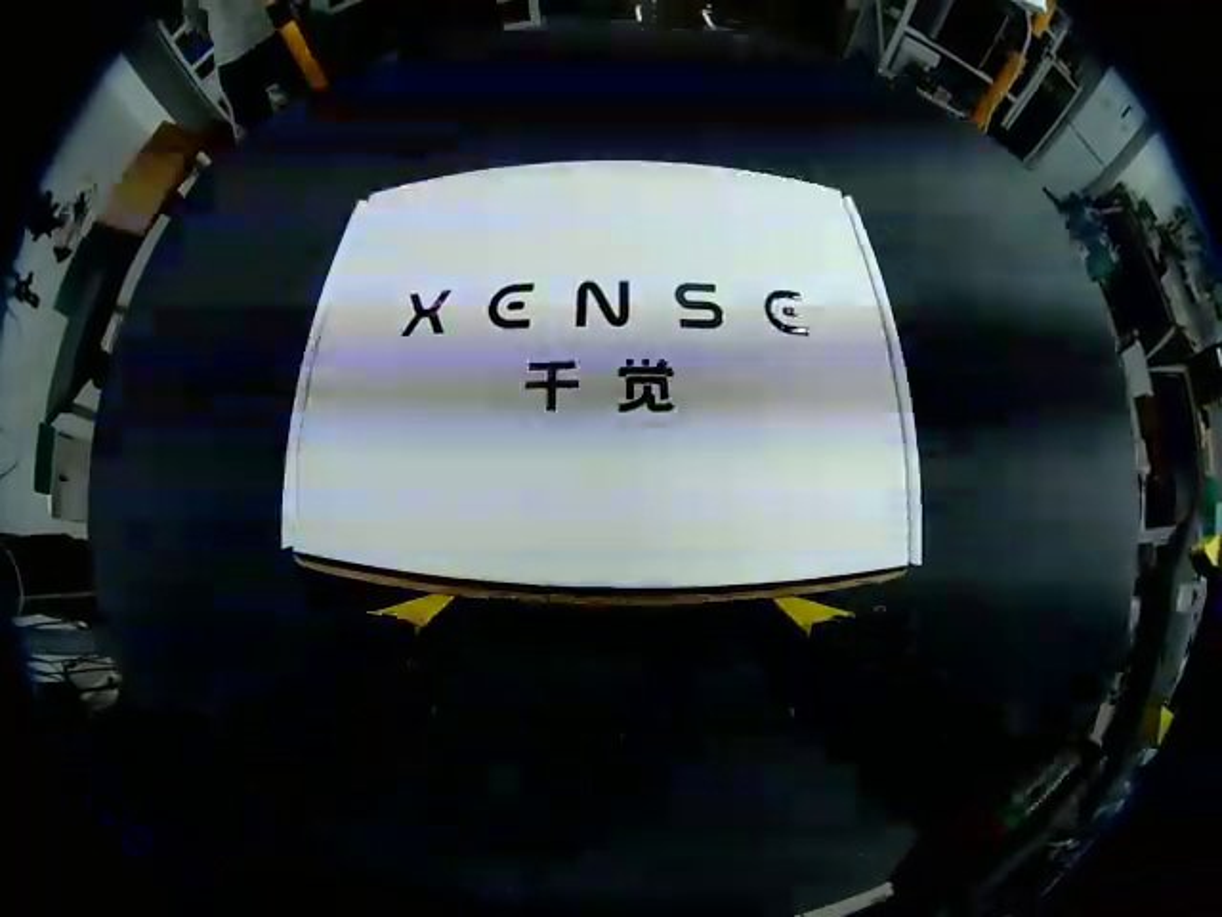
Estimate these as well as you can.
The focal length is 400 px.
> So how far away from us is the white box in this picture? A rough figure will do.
It's roughly 10cm from the lens.
